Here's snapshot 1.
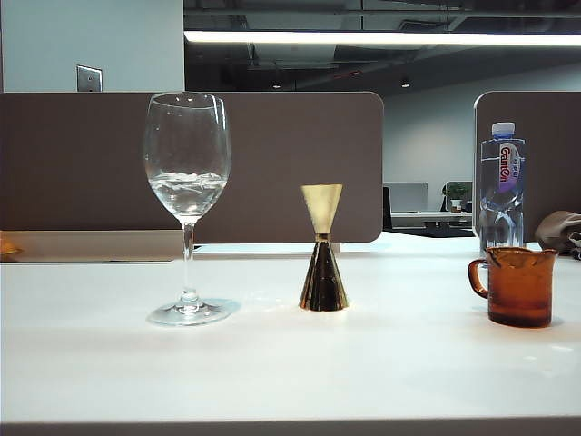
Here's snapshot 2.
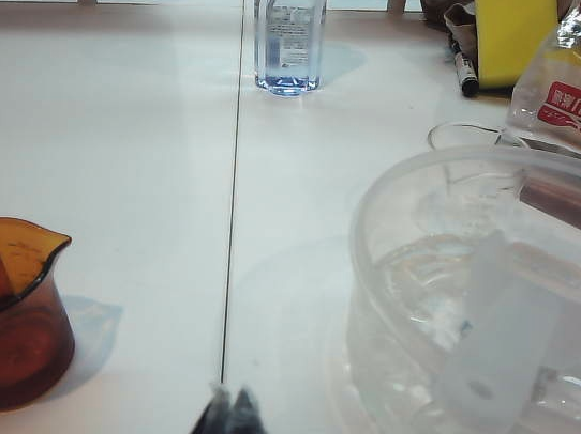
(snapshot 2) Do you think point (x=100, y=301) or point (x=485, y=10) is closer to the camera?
Point (x=100, y=301).
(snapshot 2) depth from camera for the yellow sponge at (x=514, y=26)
Around 45.0 cm.
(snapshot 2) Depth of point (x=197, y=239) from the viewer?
Around 29.1 cm.
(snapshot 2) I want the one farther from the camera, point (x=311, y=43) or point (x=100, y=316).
Point (x=311, y=43).
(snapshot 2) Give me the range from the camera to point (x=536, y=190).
Around 27.3 cm.
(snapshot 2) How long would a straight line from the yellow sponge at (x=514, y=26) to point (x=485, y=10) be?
Around 3.2 cm.
